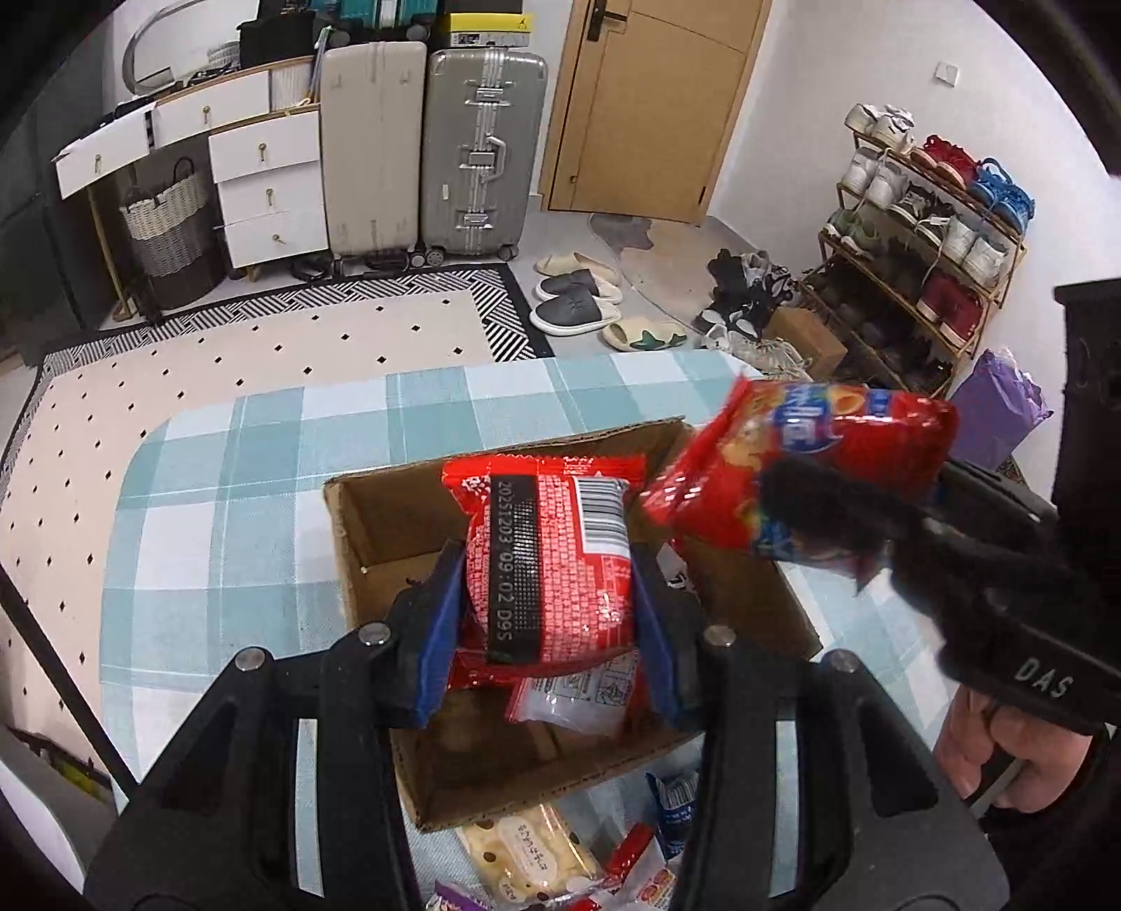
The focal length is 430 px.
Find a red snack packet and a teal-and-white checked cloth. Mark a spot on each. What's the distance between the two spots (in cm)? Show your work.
Red snack packet: pixel (546, 532), depth ≈ 11.1 cm
Teal-and-white checked cloth: pixel (219, 564), depth ≈ 27.2 cm
Offset across the image ≈ 28.8 cm
Depth offset = 27.2 − 11.1 = 16.1 cm
Distance = √(offset across the image² + depth offset²) = √(28.8² + 16.1²) = 33.0 cm
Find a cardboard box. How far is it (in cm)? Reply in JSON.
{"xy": [792, 324], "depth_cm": 150.7}
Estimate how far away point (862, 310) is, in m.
1.437
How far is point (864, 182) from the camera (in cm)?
114.3
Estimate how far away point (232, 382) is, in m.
1.083
